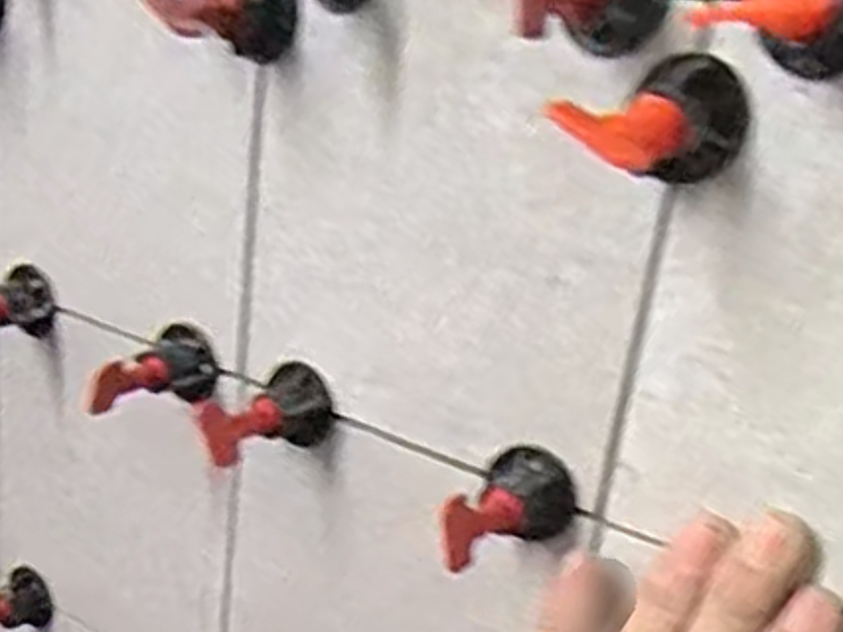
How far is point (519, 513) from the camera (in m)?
0.348
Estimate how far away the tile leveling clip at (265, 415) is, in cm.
41.3
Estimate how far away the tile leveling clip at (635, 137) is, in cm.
29.7
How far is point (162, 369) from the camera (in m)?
0.432
